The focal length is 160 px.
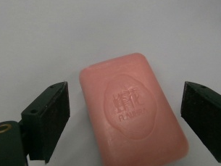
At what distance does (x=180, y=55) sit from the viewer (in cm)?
14.7

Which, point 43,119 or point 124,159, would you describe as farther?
point 124,159

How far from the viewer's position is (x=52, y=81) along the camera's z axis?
0.138m

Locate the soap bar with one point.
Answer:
(134, 111)

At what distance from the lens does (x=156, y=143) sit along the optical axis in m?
0.091

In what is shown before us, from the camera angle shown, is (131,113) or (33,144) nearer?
(33,144)

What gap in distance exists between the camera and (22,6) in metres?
0.178

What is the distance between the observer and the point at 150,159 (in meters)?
0.089

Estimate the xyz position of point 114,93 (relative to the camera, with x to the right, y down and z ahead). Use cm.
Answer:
(0.3, 0.7, 10.3)

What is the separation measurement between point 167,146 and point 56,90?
0.231ft

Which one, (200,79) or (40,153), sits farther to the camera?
(200,79)

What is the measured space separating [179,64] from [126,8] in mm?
86

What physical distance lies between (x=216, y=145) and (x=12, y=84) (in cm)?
15.3

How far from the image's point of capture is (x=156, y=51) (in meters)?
0.149

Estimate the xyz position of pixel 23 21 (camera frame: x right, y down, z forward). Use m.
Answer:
(-0.095, -0.066, 0.168)

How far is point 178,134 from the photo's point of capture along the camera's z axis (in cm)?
9.4

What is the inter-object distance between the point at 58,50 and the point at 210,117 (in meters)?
0.134

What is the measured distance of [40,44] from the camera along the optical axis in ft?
0.510
